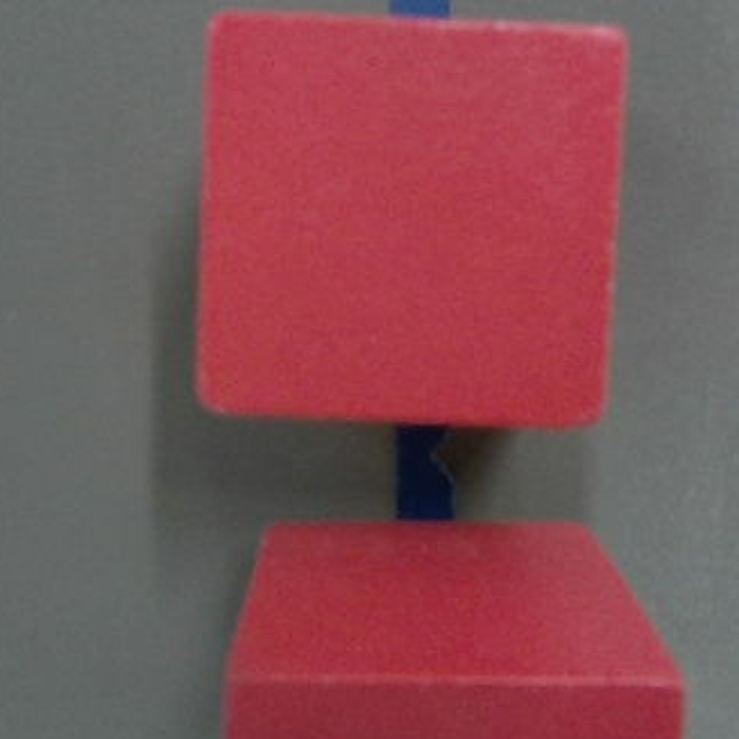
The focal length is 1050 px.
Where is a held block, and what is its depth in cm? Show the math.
Location: (456, 687)
Edge pixels: (227, 677), (681, 677)
Size in pixels = 681 - 227 = 454 px
True size ≈ 5.0 cm
Distance from the camera = focal length × true size / size in pixels = 1050 × 5.0 / 454 = 11.6 cm
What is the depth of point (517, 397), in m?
0.13
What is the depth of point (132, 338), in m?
0.18
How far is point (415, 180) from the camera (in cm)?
12.9
